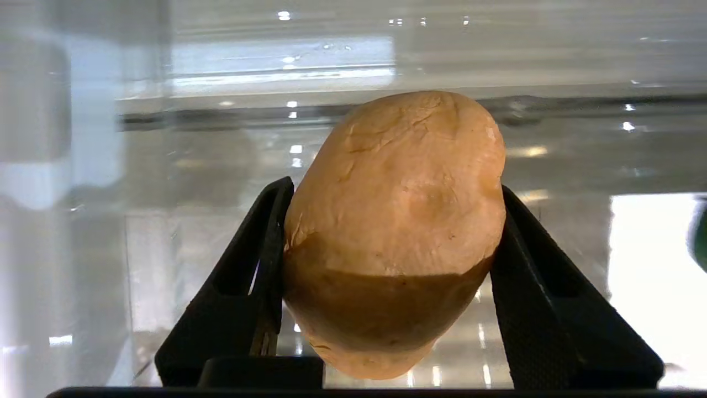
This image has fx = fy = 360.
Give me the range from the camera to point (601,147). Measure in millimetres.
Answer: 238 mm
Estimate how far from the lens point (488,82) is. Measure in millimetres.
Answer: 219 mm
Tell me if point (82,36) is nearer to the camera than 310 mm.
Answer: Yes
the depth at point (610,127) in millimetres?
Answer: 237 mm
Point (152,117): less than 100 mm from camera?
Answer: No
What is the depth value of point (289,122) in millimetres?
Answer: 230 mm
